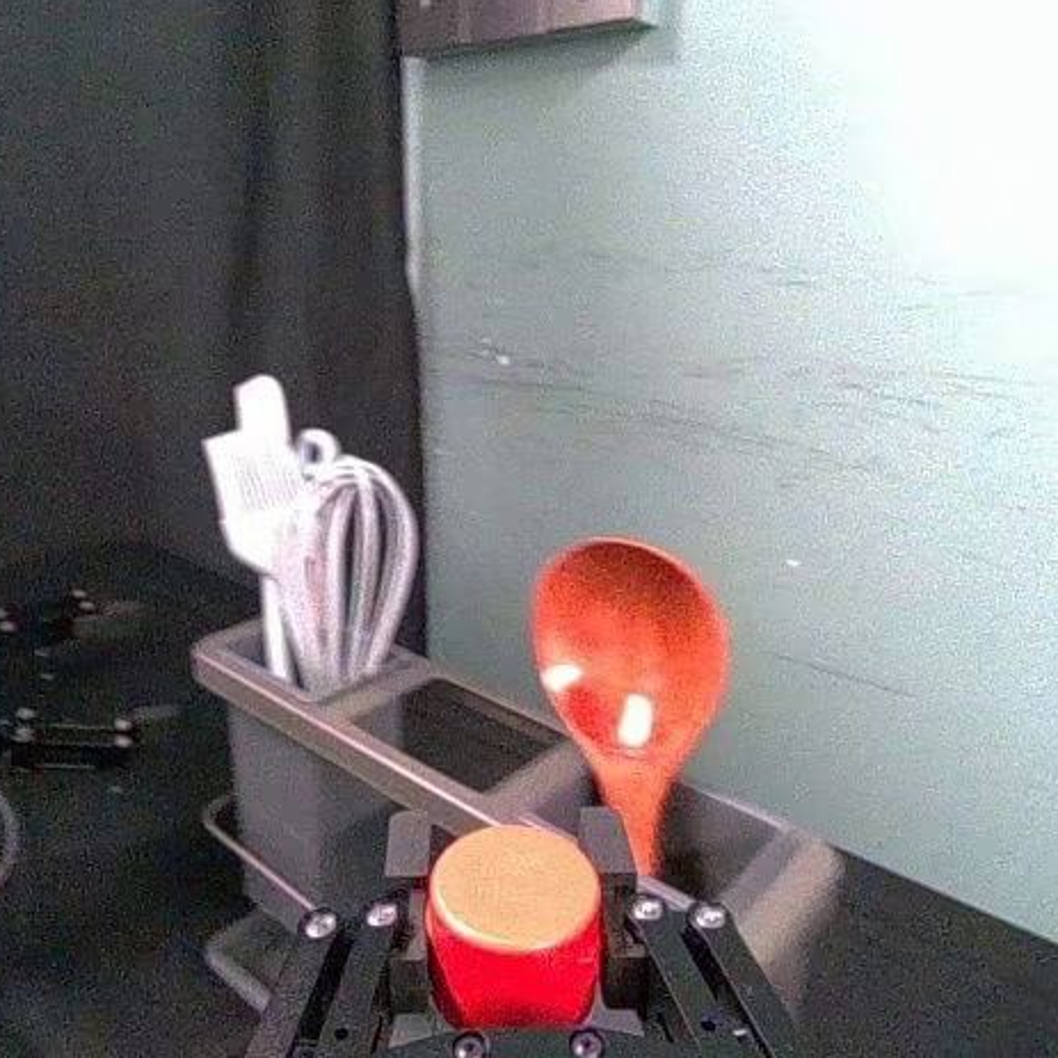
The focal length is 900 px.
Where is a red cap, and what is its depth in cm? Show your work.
Position in the image: (515, 924)
Endpoints: (426, 926), (602, 926)
Size in pixels = 602 - 426 = 176 px
Actual size ~ 2.4 cm
Distance from the camera = focal length * actual size / size in pixels = 900 * 2.4 / 176 = 12.3 cm
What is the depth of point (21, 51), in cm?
73.2
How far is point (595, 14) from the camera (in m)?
0.728
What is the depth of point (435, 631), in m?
1.104
